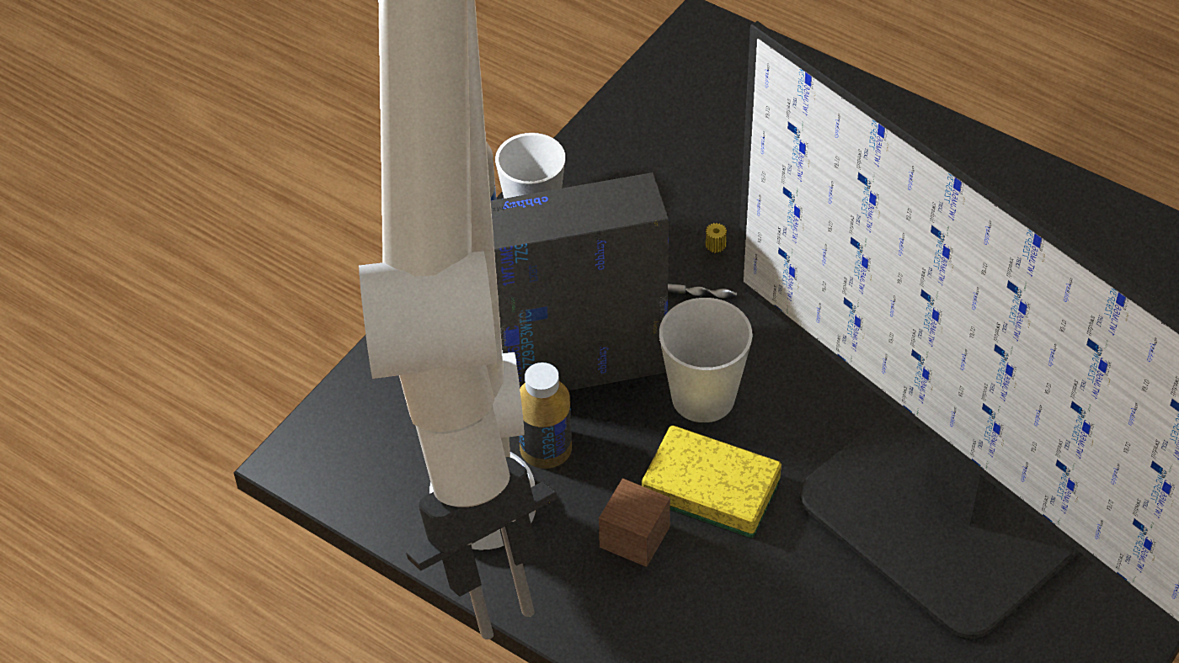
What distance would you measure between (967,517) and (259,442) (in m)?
1.132

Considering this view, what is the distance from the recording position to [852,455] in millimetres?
1987

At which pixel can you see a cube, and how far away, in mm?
[634,522], 1900 mm

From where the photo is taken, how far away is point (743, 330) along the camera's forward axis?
6.519 feet

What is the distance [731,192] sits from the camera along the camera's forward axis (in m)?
2.209

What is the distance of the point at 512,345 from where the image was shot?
1.980 meters

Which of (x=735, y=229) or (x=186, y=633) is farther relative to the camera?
(x=186, y=633)

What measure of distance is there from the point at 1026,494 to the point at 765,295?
1.005 feet

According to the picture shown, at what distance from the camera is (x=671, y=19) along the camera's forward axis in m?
2.371

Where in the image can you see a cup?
[705, 346]

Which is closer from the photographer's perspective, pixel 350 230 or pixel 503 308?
pixel 503 308

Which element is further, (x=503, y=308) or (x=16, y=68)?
(x=16, y=68)

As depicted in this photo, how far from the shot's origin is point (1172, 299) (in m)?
2.108

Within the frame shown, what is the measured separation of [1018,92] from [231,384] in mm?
1209

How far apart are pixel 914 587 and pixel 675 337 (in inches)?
12.62

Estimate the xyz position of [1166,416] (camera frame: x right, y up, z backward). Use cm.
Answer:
(42.9, -6.3, -160.9)

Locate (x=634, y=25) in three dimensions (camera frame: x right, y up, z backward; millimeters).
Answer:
(68, 459, -3242)

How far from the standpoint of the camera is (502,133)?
3106 millimetres

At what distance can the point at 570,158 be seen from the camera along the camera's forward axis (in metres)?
2.243
